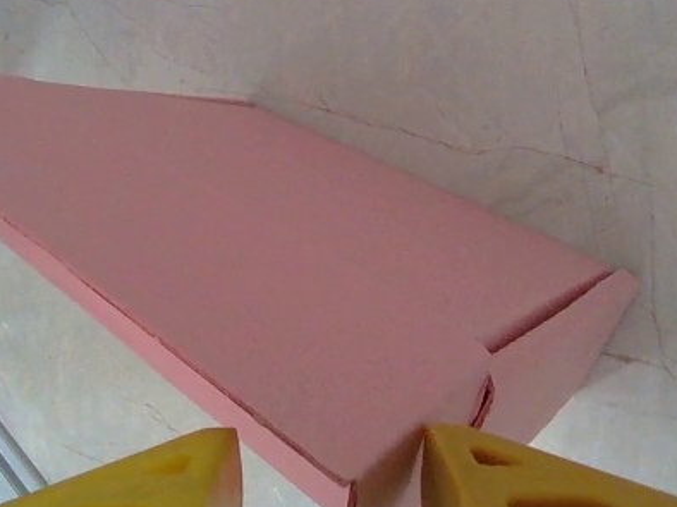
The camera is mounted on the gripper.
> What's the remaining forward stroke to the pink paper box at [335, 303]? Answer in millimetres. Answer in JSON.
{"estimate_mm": 27}
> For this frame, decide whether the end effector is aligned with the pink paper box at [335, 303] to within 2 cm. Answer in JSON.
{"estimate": true}
